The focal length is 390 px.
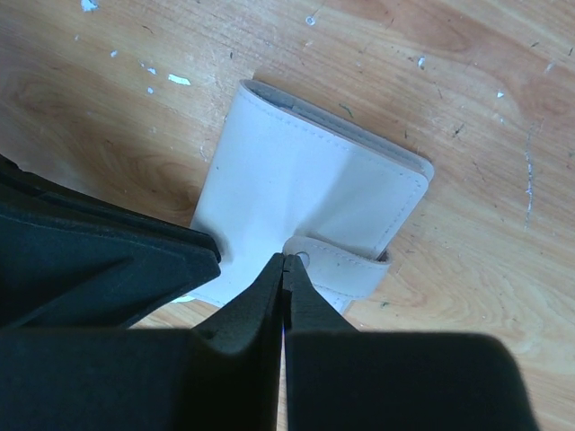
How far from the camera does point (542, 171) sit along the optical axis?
13.8 centimetres

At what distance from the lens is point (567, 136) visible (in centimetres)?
13.0

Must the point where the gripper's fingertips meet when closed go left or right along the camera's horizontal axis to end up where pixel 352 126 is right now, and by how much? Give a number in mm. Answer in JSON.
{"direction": "right", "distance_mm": 24}

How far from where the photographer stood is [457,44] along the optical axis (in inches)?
4.85

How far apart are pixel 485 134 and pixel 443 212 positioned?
0.034m

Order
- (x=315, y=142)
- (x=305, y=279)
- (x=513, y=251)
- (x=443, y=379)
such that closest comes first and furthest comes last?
1. (x=443, y=379)
2. (x=305, y=279)
3. (x=315, y=142)
4. (x=513, y=251)

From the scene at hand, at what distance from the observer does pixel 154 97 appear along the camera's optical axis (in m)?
0.153

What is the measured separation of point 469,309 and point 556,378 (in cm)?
6.3

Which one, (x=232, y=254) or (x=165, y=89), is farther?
(x=232, y=254)

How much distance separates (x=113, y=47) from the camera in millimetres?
146

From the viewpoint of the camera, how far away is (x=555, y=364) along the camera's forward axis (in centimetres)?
18.0

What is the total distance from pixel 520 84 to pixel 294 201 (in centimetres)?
8.8

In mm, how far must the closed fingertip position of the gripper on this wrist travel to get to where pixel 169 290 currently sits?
51

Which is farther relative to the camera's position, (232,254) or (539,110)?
(232,254)

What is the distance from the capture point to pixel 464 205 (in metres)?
0.150

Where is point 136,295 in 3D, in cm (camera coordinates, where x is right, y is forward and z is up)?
(-5.9, 15.3, -3.1)

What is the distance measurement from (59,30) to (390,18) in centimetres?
12.2

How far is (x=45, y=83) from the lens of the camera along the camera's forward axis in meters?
0.159

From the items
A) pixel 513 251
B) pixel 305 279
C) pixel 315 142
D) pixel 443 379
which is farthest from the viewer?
pixel 513 251

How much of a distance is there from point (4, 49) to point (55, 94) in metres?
0.024

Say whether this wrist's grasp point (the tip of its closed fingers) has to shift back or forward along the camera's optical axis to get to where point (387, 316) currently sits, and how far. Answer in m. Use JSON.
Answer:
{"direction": "forward", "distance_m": 0.036}

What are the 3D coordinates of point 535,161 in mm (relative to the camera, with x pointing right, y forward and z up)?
(90, 136, 20)

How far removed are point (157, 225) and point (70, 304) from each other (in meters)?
0.041

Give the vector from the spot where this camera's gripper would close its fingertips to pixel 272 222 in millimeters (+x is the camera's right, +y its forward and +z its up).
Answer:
(-6, 7, 16)

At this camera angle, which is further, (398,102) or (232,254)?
(232,254)

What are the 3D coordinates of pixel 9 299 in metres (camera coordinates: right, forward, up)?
(-0.091, 0.129, -0.027)

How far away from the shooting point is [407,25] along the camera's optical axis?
0.124 m
